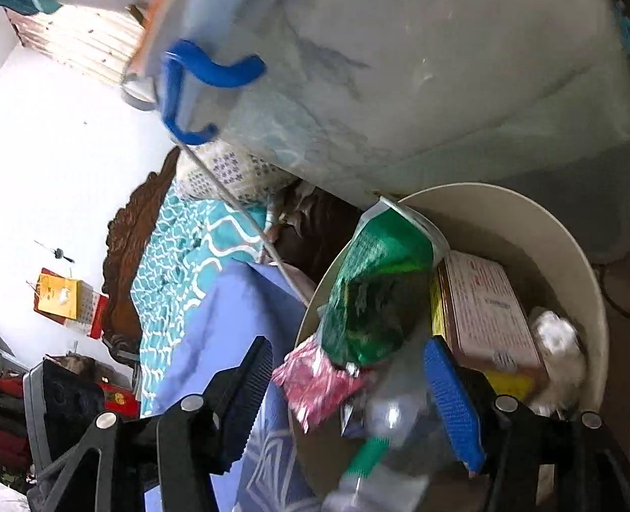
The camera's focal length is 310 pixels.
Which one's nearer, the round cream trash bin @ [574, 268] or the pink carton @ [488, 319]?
The round cream trash bin is closer.
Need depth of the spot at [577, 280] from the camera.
Roughly 0.103 meters.
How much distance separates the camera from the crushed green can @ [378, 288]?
Approximately 0.163 meters.
